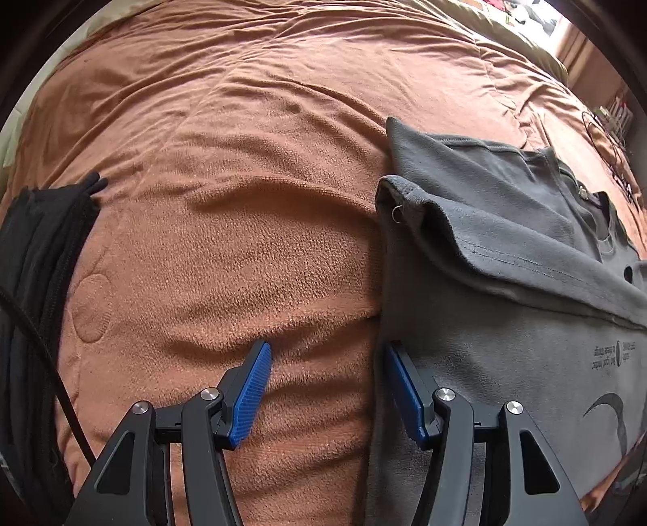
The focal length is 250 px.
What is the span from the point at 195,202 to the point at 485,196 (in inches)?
7.78

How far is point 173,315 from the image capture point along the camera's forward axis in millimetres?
116

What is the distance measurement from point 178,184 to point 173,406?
0.472 ft

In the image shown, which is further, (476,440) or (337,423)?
(337,423)

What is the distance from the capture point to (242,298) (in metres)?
0.120

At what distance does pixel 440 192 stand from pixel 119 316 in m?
0.214

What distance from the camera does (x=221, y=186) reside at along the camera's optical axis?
0.138 metres

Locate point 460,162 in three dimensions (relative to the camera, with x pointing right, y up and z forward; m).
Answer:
(0.100, 0.086, 0.150)

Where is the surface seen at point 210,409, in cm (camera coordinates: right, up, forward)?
(-3.7, -4.2, 6.7)

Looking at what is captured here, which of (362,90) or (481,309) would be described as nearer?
(481,309)

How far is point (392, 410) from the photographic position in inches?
4.07

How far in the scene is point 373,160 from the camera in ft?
0.510

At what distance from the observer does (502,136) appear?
0.646ft

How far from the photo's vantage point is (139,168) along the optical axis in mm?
154

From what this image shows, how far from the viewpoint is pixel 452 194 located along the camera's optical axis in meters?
0.137

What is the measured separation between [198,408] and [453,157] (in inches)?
8.12

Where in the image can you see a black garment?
(36, 283)

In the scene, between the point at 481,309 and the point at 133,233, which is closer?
the point at 481,309
